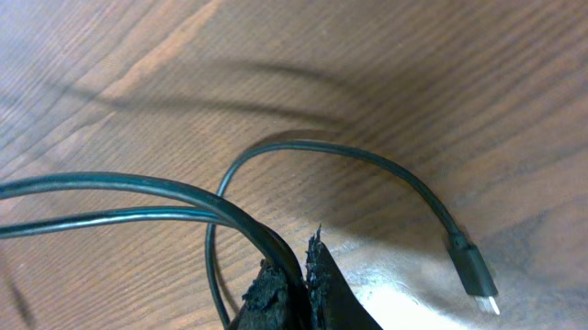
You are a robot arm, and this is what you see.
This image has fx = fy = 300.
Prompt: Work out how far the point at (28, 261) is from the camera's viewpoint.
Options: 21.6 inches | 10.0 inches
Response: 10.0 inches

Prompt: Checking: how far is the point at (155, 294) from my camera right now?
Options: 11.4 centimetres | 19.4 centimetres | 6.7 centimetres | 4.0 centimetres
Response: 19.4 centimetres

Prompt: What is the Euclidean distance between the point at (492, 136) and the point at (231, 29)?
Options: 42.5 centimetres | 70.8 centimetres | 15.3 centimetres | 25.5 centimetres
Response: 15.3 centimetres

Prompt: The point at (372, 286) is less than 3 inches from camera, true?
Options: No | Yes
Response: No

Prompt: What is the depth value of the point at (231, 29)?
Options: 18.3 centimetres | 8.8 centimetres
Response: 18.3 centimetres

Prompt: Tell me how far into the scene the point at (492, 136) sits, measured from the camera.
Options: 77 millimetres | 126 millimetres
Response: 126 millimetres

